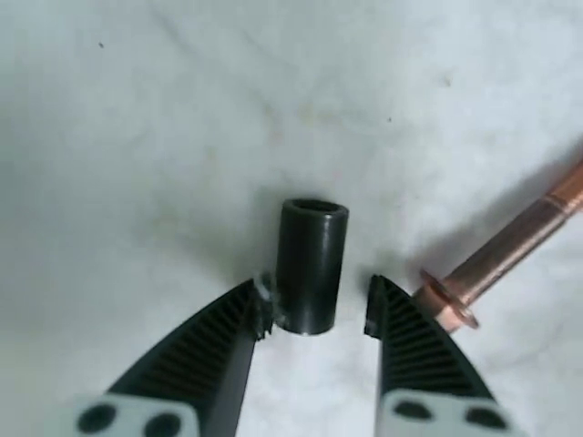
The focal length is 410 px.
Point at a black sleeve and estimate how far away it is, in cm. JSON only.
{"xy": [311, 264], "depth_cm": 11.0}
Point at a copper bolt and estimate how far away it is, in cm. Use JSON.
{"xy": [510, 247], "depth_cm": 10.9}
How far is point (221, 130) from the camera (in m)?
0.106
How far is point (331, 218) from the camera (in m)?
0.106
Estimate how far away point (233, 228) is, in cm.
11.3
